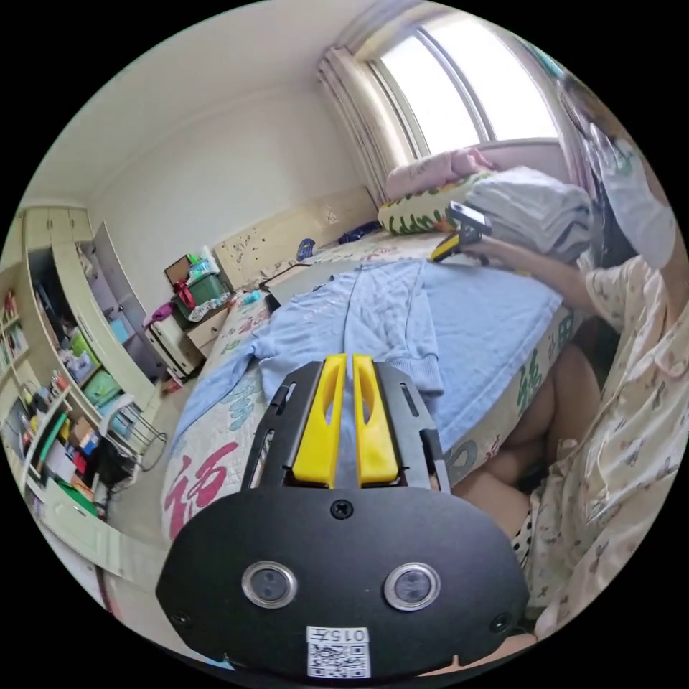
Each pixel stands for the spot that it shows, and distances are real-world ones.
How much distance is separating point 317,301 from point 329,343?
47.0cm

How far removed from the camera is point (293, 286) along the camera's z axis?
1.790 m

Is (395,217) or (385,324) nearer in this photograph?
(385,324)

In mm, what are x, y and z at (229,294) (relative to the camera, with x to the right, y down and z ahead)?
(-2016, -961, 2997)

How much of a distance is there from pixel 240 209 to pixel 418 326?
4.124 m

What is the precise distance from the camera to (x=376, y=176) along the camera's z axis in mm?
2840

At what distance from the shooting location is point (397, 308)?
0.664 meters

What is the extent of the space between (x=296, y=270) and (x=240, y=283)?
148.0cm

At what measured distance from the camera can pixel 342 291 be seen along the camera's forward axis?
1.051 m

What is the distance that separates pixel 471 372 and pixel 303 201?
4.291 m

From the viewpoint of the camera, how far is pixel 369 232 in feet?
10.975

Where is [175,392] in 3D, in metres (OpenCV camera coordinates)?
(-3.271, 0.792, 2.926)

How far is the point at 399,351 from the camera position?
1.527 feet

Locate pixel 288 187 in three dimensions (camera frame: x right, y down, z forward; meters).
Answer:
(-1.144, -3.173, 3.038)

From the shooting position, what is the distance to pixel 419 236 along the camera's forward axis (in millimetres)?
1842

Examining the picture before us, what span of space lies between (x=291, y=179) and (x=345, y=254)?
2555mm

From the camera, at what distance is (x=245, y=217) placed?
9.805 ft

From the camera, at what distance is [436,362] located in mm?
401

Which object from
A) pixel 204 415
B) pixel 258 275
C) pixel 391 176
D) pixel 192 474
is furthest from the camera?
pixel 258 275

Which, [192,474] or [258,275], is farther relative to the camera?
[258,275]

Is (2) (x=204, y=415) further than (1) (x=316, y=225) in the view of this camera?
No

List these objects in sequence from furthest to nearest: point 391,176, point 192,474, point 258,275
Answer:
point 258,275
point 391,176
point 192,474

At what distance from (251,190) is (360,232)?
7.495 feet
